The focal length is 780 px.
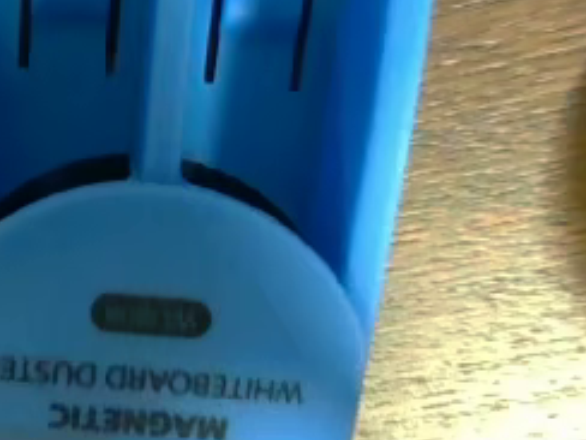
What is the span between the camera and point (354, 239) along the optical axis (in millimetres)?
91

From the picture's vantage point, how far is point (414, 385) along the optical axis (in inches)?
4.98

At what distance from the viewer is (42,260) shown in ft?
0.264

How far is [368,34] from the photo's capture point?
3.54 inches

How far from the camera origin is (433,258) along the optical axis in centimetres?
12.2

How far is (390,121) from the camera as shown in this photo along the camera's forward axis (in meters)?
0.089

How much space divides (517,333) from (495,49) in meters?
0.042

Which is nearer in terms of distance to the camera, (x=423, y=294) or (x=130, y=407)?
(x=130, y=407)

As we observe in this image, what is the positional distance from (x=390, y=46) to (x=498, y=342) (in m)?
0.058

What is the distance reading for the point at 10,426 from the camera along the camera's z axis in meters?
0.084

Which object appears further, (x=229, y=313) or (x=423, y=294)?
(x=423, y=294)

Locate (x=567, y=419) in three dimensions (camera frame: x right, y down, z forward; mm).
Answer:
(41, 31, 134)

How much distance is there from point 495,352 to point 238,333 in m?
0.055

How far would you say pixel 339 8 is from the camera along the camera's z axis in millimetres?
95

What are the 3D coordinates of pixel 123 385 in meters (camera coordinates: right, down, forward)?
(-0.019, 0.019, 0.086)

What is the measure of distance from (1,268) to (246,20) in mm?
41

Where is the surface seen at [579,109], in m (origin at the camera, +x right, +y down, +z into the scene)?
(0.039, -0.015, 0.122)

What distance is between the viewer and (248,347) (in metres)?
0.088

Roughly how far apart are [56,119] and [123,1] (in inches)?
0.63

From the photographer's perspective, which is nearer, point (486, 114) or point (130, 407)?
point (130, 407)

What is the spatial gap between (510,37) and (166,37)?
55 mm
